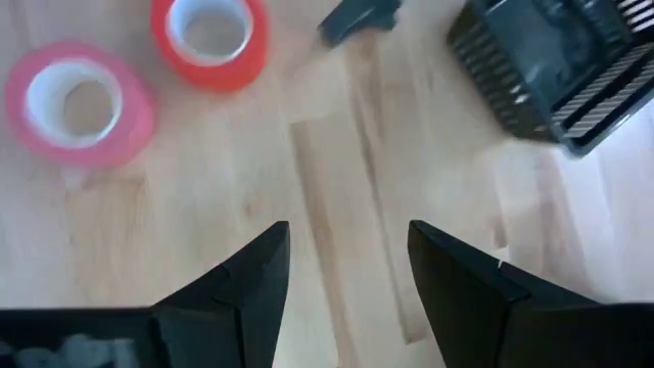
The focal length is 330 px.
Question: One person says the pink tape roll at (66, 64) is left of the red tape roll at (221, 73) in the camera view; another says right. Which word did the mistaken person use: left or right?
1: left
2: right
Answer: 2

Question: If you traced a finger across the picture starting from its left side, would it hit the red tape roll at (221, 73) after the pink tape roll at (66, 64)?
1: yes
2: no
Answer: 1

